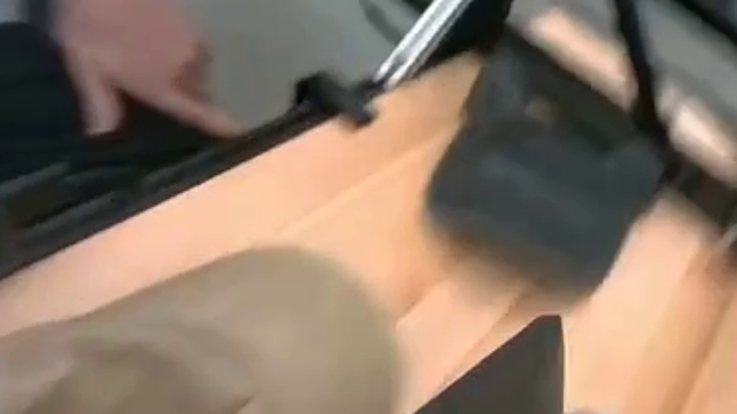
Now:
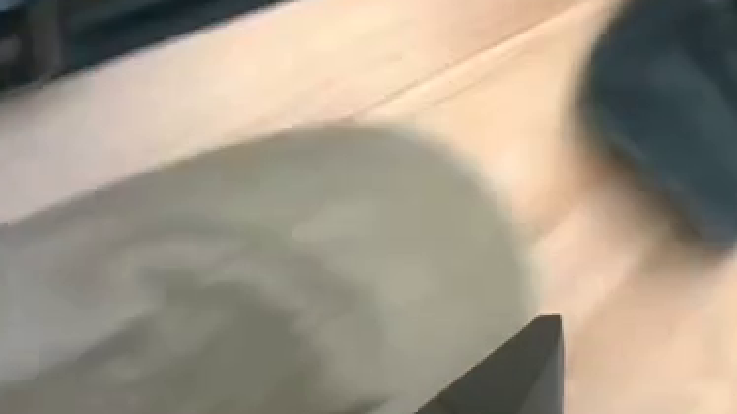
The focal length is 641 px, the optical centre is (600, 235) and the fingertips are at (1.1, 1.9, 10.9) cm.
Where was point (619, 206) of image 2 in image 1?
[477, 278]
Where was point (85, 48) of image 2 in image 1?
[36, 245]
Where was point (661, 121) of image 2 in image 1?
[494, 203]
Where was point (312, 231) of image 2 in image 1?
[202, 313]
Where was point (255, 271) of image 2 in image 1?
[154, 338]
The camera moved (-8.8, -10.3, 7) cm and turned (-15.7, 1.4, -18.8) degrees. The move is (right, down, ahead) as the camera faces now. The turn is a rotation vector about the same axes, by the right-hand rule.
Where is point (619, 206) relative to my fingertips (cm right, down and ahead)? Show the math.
In image 1: (477, 278)
Lens distortion: small
Without the rotation = (477, 278) rotated by (15.7, -1.4, 18.8) degrees = (479, 57)
Shift in y = 57 - 206 = -149 px
Pixels from centre = 57 - 235 = -178 px
Depth = (focal length * move down - pixels from centre * move ahead) / shift = (641 * (-10.3) - (-178) * 7) / (-149) = (-6602.3 - (-1246)) / (-149) = -5356.3 / (-149) = 35.9 cm
Right of the camera = (x - centre x) * depth / focal length = (619 - 600) * 35.9 / 641 = 1.1 cm
Down from the camera = (y - centre y) * depth / focal length = (206 - 235) * 35.9 / 641 = -1.6 cm
Offset = (right, down, depth) - fingertips = (1.1, -1.6, 35.9) - (1.1, 1.9, 10.9) = (0.0, -3.5, 25.0) cm
If I closed now, would that point be between the fingertips? no
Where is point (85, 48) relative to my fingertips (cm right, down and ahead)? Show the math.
In image 1: (36, 245)
Lens distortion: small
Without the rotation = (36, 245) rotated by (15.7, -1.4, 18.8) degrees = (22, -141)
Shift in y = -141 - 48 = -189 px
Pixels from centre = -141 - 235 = -376 px
Depth = (focal length * move down - pixels from centre * move ahead) / shift = (641 * (-10.3) - (-376) * 7) / (-189) = (-6602.3 - (-2632)) / (-189) = -3970.3 / (-189) = 21.0 cm
Right of the camera ~ -17.1 cm
Down from the camera ~ -6.2 cm
Offset = (right, down, depth) - fingertips = (-17.1, -6.2, 21.0) - (1.1, 1.9, 10.9) = (-18.2, -8.1, 10.1) cm
If I closed now, would that point be between the fingertips? no
